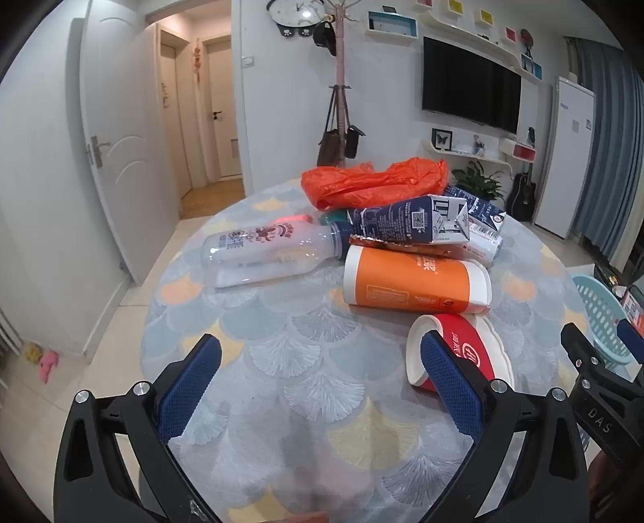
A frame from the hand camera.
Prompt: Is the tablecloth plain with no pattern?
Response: No, it is covered in a fan-shaped leaf pattern.

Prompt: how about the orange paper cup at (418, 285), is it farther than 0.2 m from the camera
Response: No.

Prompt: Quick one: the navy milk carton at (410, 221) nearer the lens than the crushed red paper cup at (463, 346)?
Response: No.

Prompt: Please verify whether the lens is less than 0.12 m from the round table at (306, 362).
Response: No.

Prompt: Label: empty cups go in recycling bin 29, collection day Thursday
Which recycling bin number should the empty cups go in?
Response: The empty cups should go in recycling bin 29.

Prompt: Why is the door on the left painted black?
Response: The door on the left is actually white, not black.

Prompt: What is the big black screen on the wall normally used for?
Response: Watching shows and films

